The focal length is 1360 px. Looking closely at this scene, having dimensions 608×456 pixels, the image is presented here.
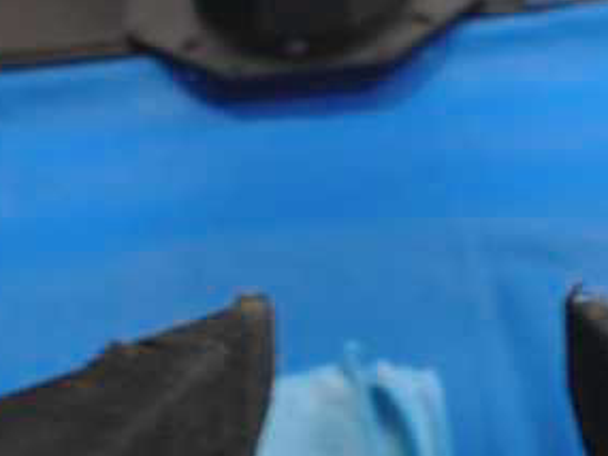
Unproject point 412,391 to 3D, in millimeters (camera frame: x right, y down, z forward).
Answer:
(44, 66, 547)

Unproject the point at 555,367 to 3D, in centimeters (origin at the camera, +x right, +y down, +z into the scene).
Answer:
(10.5, 5.8, 56.2)

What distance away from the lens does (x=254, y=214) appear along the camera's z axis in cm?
66.3

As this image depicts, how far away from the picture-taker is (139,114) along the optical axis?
2.426ft

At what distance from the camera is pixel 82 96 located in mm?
757

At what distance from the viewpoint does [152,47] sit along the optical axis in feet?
2.51

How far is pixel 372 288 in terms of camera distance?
2.011ft

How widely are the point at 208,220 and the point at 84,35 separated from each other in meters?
0.21

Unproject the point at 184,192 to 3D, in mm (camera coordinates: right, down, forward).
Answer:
(-59, -17, 683)

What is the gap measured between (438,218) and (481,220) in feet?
0.07

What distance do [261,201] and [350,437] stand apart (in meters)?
0.17

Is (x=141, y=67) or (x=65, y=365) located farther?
(x=141, y=67)

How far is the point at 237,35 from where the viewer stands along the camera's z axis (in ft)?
2.47

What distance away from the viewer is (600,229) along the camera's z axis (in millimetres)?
625

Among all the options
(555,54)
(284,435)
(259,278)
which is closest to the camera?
(284,435)

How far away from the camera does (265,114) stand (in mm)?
727

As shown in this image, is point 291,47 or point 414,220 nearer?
point 414,220

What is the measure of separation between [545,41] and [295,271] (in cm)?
22.0

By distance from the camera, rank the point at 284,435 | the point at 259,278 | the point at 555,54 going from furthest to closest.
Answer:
the point at 555,54 → the point at 259,278 → the point at 284,435

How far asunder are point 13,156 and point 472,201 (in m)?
0.24

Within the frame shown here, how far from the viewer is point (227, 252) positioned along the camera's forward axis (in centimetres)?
64.4

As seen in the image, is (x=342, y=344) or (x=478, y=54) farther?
(x=478, y=54)

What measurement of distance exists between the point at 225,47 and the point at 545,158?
0.628 feet
